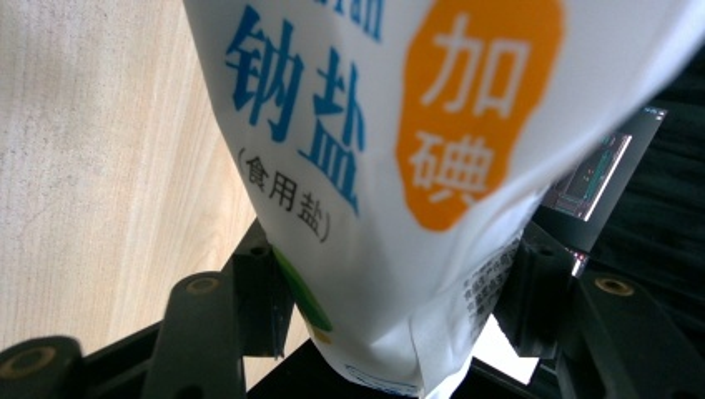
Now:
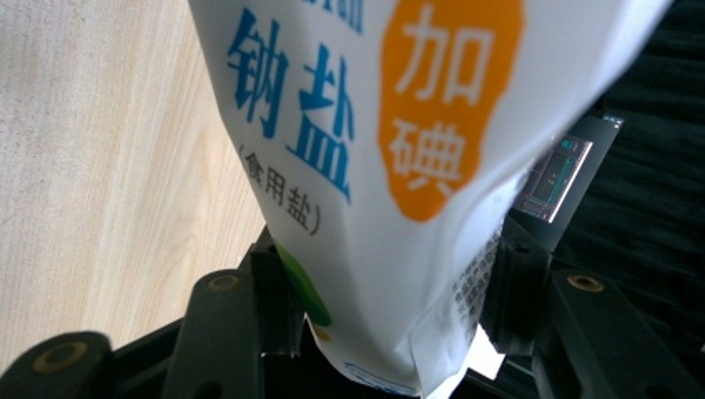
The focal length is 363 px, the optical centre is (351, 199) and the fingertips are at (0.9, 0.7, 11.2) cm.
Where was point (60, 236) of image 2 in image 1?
[88, 232]
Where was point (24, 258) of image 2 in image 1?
[54, 253]
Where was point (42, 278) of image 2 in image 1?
[72, 272]
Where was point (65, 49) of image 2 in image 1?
[89, 44]
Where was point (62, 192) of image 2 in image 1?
[89, 187]
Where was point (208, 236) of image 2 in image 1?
[233, 234]
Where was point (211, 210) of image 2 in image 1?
[236, 207]
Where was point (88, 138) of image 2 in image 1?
[113, 134]
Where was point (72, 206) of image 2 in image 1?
[99, 202]
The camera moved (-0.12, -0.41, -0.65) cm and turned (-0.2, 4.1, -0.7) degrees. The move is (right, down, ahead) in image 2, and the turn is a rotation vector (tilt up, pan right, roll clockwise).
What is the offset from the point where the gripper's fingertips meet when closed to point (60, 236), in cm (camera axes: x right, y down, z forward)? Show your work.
Same point in image 1: (88, 232)
Lens distortion: small
With the camera's turn undone = (88, 232) rotated by (0.2, -4.1, 0.7) degrees = (46, 229)
Shift in x = 46 − 60 = -14 px
Pixels from centre = 46 − 351 = -305 px
Depth = (focal length × move right − pixels from centre × move ahead) ÷ shift = (363 × (-0.12) − (-305) × (-0.65)) ÷ (-14) = (-43.56 − 198.25) ÷ (-14) = -241.81 ÷ (-14) = 17.3 cm
Right of the camera ≈ -14.1 cm
Down from the camera ≈ 1.8 cm
From the fingertips = (right, down, depth) − fingertips = (-14.1, 1.8, 17.3) − (0.9, 0.7, 11.2) = (-15.0, 1.1, 6.1) cm
Between the fingers? no
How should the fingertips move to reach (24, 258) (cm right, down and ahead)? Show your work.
Same point in image 1: (54, 253)
Lens distortion: small
With the camera's turn undone = (54, 253) rotated by (0.2, -4.1, 0.7) degrees = (7, 251)
Shift in x = 7 − 24 = -17 px
Pixels from centre = 7 − 351 = -344 px
Depth = (focal length × move right − pixels from centre × move ahead) ÷ shift = (363 × (-0.12) − (-344) × (-0.65)) ÷ (-17) = (-43.56 − 223.6) ÷ (-17) = -267.16 ÷ (-17) = 15.7 cm
Right of the camera ≈ -14.3 cm
Down from the camera ≈ 2.6 cm
From the fingertips = (right, down, depth) − fingertips = (-14.3, 2.6, 15.7) − (0.9, 0.7, 11.2) = (-15.2, 1.9, 4.5) cm
Between the fingers? no
